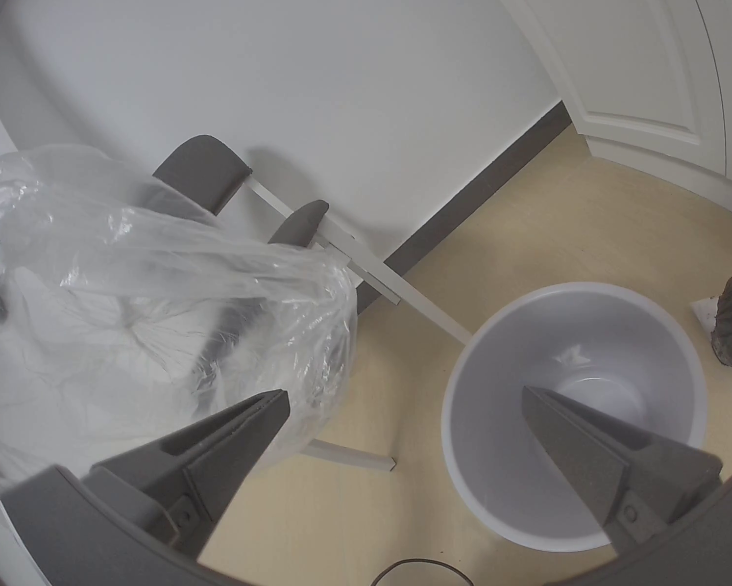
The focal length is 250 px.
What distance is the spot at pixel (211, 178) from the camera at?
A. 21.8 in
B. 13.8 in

A

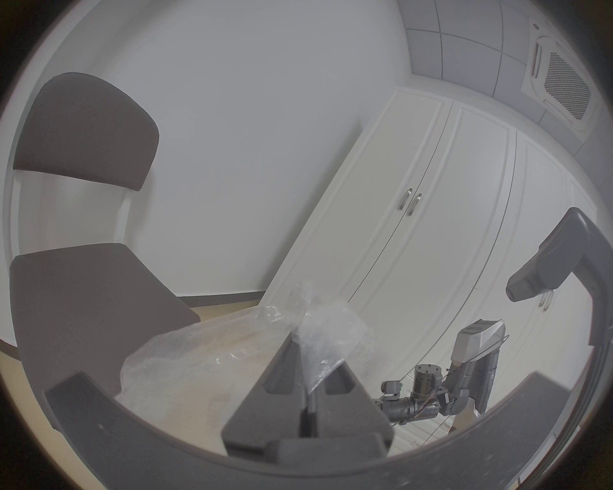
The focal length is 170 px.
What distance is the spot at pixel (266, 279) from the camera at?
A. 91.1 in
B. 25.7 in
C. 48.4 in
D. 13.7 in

C

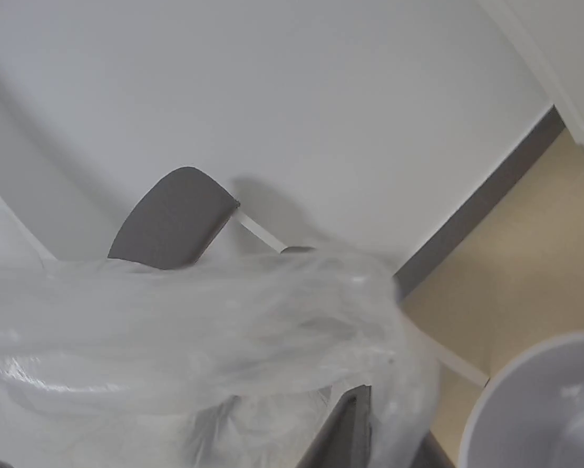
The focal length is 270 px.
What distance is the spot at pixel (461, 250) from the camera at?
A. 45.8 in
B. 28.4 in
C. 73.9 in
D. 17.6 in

B

